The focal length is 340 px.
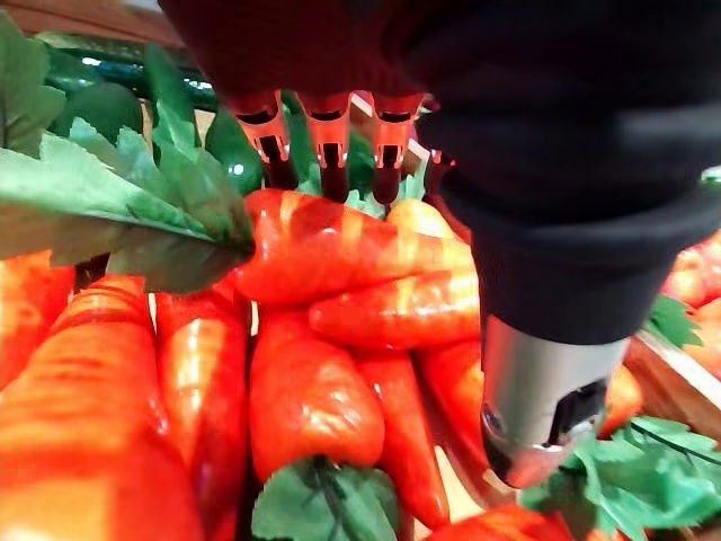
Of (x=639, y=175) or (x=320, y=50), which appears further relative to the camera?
(x=320, y=50)

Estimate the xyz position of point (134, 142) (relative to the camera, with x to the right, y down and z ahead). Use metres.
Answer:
(-0.080, -0.047, 0.116)

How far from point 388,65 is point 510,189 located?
1.66 inches

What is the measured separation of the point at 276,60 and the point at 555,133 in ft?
0.226

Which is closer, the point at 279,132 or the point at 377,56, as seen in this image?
the point at 377,56

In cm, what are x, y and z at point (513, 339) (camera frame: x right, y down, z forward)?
(2.8, 1.2, 6.7)

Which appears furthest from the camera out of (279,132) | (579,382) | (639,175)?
(279,132)

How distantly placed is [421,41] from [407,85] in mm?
52

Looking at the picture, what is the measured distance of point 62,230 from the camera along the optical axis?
76 mm

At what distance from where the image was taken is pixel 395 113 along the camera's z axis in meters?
0.134

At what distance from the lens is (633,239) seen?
47mm

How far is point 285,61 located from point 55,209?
2.38 inches

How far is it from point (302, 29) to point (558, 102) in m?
0.056

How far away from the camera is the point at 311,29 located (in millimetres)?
71

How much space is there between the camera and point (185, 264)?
10.0 cm

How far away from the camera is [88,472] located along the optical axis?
6.7cm

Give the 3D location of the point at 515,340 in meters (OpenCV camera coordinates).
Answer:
(0.028, 0.012, 0.066)

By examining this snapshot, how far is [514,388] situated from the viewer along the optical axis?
0.238 ft

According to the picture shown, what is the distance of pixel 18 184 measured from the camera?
0.222 feet

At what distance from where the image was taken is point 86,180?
0.251 ft

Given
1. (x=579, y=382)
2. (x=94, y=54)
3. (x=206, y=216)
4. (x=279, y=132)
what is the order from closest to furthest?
(x=579, y=382)
(x=206, y=216)
(x=279, y=132)
(x=94, y=54)

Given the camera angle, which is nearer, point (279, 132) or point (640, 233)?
point (640, 233)
